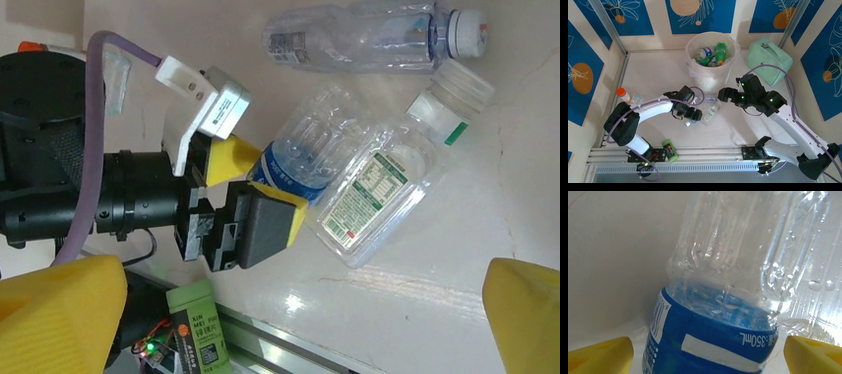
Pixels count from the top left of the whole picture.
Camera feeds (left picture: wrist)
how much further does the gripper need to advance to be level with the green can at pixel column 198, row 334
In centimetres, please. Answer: 20.4
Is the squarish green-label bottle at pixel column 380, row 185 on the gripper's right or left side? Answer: right
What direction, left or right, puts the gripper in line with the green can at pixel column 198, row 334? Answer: left
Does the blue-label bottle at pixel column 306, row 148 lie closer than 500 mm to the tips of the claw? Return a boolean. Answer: true
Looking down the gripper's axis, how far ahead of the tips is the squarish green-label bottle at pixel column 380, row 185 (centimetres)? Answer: 15.5
